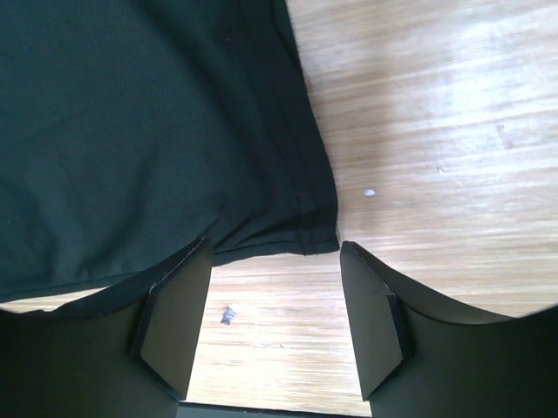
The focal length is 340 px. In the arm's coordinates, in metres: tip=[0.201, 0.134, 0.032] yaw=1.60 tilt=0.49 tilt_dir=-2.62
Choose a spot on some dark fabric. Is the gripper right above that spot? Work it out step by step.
Dark fabric: pixel (159, 131)
Where the gripper would land: (285, 227)
Gap right in the picture ≈ -0.062 m
Gap up in the picture ≈ 0.044 m
Picture right, in the arm's axes = (cos(yaw), sin(yaw)) = (cos(1.60), sin(1.60)) = (-0.029, 1.000)
Picture up, in the arm's axes = (-sin(yaw), cos(yaw)) = (-1.000, -0.029)
Move = gap right · picture right + gap up · picture up = -0.062 · (-0.029, 1.000) + 0.044 · (-1.000, -0.029) = (-0.042, -0.063) m
New position = tip + move = (0.201, 0.134) + (-0.042, -0.063) = (0.159, 0.071) m
Distance to move = √((-0.042)² + (-0.063)²) = 0.076 m
Lined up (within 0.02 m)? 0.076 ≥ 0.02, so no
